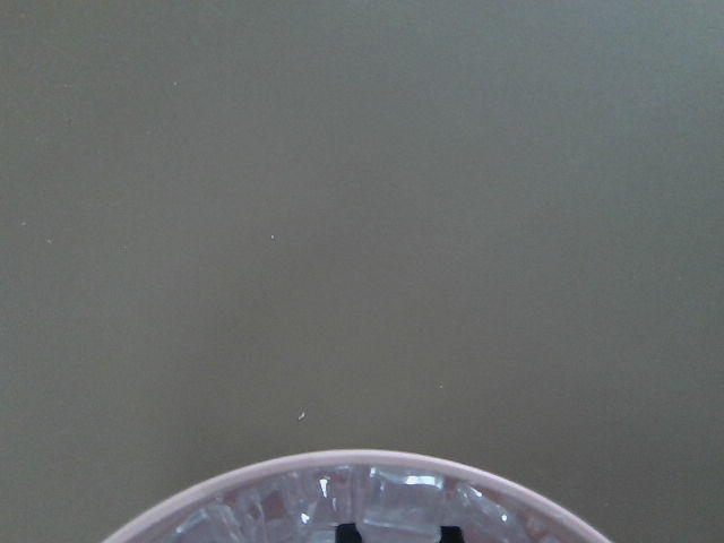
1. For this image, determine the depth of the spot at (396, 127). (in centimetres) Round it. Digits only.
24
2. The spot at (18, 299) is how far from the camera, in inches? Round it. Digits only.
9
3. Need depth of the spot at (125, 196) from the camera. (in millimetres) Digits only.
238
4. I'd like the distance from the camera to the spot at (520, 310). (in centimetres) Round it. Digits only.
23
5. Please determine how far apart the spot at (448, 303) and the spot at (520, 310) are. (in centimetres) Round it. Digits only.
3
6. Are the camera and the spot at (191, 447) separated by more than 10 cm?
Yes.
